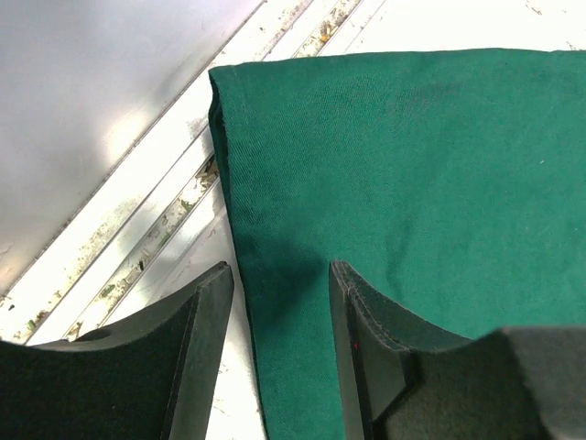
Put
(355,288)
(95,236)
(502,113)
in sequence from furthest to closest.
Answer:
(502,113)
(95,236)
(355,288)

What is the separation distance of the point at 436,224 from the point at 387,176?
0.039 metres

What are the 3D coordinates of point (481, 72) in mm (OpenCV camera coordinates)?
(95, -78, 182)

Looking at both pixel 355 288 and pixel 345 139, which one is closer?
pixel 355 288

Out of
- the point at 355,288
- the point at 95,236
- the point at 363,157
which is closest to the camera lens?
the point at 355,288

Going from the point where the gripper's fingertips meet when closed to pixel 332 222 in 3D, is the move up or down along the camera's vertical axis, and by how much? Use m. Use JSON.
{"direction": "up", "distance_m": 0.020}

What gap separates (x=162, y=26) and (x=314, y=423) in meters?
0.182

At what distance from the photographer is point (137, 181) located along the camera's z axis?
0.140 metres

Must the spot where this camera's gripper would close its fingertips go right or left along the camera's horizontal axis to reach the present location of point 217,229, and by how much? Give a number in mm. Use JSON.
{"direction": "left", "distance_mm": 26}

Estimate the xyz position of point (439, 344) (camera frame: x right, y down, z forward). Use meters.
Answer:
(0.026, 0.022, 0.065)

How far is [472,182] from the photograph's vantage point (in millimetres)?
189

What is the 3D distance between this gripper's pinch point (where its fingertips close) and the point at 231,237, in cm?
2.5

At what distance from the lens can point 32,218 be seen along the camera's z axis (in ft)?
0.422

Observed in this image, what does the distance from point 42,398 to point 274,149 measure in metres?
0.107

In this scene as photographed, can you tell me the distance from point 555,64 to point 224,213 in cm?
20.3

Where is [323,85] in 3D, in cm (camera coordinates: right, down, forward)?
(1.1, -5.4, 14.0)

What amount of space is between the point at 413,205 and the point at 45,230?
15.6cm

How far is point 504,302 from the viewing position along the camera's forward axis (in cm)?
20.4

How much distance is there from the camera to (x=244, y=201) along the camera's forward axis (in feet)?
0.444

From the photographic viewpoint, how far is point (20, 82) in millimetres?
124

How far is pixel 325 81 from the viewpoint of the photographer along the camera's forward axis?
140mm

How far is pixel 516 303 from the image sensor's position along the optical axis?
208mm

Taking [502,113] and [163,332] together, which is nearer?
[163,332]

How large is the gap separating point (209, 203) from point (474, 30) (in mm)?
170

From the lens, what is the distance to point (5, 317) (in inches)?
5.02

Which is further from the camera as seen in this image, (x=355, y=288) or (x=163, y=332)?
(x=355, y=288)

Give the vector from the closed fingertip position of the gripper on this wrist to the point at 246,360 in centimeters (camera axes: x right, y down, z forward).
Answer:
(-1.4, 4.0, 0.6)
